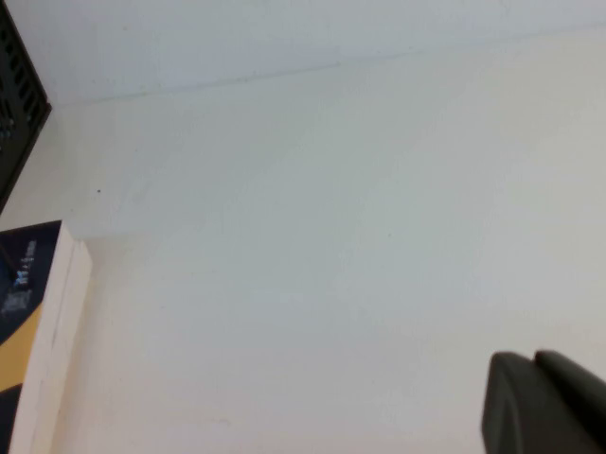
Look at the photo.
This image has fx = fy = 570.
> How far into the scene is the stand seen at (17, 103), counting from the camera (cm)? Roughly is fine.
51 cm
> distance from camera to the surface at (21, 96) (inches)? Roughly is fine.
20 in
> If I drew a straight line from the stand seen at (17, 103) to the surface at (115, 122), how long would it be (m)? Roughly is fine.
0.08 m
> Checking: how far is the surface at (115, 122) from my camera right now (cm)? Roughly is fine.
54 cm
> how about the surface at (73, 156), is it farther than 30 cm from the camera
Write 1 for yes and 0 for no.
1
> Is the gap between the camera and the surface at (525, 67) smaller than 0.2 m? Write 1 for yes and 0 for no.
0
